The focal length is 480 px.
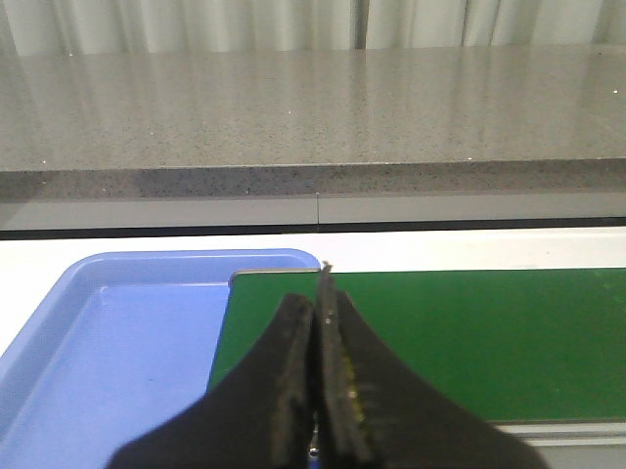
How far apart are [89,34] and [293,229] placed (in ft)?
2.638

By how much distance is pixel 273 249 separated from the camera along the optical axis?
519 millimetres

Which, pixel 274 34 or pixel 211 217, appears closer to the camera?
pixel 211 217

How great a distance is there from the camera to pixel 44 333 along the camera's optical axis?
42.8 centimetres

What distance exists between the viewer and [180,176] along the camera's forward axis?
0.567 meters

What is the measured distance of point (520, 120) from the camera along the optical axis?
2.198 ft

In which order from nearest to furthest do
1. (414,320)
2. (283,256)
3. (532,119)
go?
(414,320) → (283,256) → (532,119)

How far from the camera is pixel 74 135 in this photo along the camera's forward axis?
65.9 cm

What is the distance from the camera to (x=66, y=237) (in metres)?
0.607

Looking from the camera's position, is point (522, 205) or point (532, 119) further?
point (532, 119)

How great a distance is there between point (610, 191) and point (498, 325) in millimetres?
332

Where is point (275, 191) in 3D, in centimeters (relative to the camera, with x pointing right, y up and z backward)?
(-4.7, 2.5, -58.0)

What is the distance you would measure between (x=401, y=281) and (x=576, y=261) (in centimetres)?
25.6

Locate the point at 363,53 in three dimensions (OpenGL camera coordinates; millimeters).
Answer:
(114, 368, -1110)

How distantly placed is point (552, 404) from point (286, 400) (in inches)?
11.50

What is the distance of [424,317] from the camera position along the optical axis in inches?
14.68

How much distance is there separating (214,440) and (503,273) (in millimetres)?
396

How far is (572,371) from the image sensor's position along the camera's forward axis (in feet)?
1.055

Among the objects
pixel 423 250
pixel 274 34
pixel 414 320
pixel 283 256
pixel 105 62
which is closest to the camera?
pixel 414 320

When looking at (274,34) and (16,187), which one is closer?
(16,187)

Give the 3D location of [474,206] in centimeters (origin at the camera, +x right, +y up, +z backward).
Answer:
(20.0, 0.8, -59.9)

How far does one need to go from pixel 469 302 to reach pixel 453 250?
0.188 m

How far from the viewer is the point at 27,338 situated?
0.412m
